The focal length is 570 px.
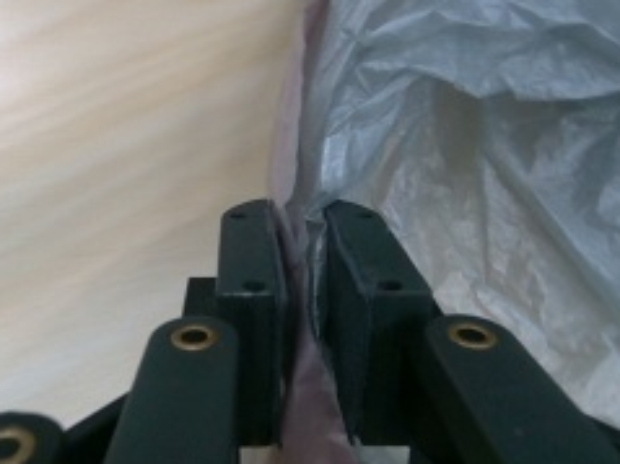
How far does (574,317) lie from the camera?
0.147 meters

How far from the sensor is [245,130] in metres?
0.146

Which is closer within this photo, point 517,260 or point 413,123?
point 517,260

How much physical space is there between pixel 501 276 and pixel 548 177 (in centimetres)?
4.4

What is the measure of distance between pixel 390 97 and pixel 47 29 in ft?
0.340

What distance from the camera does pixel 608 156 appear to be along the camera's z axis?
0.614 feet

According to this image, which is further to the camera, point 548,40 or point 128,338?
point 548,40

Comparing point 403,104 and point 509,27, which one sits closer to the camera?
point 403,104

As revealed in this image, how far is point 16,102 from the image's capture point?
13.7cm

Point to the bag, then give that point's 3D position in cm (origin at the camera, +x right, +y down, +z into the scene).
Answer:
(582,141), at (8.6, -2.9, 18.8)

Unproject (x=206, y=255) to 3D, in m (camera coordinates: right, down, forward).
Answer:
(-0.024, 0.005, 0.126)

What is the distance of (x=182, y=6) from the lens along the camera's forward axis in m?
0.165

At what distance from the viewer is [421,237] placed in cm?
14.9

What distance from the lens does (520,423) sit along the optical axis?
5.8cm

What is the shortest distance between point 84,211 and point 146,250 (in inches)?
0.71

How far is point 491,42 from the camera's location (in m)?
0.197

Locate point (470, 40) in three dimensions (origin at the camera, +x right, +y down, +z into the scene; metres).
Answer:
(0.054, -0.066, 0.195)

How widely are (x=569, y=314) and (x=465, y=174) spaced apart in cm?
4.8
